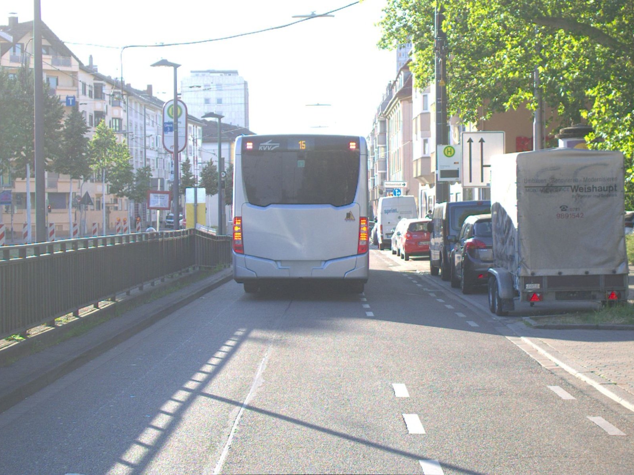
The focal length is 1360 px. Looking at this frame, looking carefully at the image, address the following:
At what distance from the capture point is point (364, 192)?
24.5 m

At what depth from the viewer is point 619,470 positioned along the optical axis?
8330 mm

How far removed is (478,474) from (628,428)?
2.19 metres

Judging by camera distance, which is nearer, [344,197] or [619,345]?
[619,345]

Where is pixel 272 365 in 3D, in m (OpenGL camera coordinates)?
(-0.47, -1.32, -14.13)

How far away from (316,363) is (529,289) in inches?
268

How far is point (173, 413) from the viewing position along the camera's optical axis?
10.5 metres

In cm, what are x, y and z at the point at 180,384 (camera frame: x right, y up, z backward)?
(-124, -134, -1238)

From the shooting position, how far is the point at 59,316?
15.0 meters

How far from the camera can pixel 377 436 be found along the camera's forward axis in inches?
377

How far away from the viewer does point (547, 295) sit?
1989 centimetres

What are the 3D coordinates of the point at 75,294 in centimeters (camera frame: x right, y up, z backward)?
(-281, -66, -1583)

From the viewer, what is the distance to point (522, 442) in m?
9.34

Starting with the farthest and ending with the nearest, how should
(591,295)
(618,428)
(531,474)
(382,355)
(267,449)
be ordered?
(591,295) → (382,355) → (618,428) → (267,449) → (531,474)

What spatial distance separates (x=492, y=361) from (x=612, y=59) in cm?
2362

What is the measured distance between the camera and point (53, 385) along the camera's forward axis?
39.1 ft

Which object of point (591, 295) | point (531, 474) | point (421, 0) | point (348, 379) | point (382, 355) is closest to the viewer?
point (531, 474)

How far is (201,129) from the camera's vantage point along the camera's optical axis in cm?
3038

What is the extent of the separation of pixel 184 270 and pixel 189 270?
891 mm

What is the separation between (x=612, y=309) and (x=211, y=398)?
9448 millimetres

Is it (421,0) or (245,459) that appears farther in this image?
(421,0)

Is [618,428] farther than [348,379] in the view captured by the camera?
No

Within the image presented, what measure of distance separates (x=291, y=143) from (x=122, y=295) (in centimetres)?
637
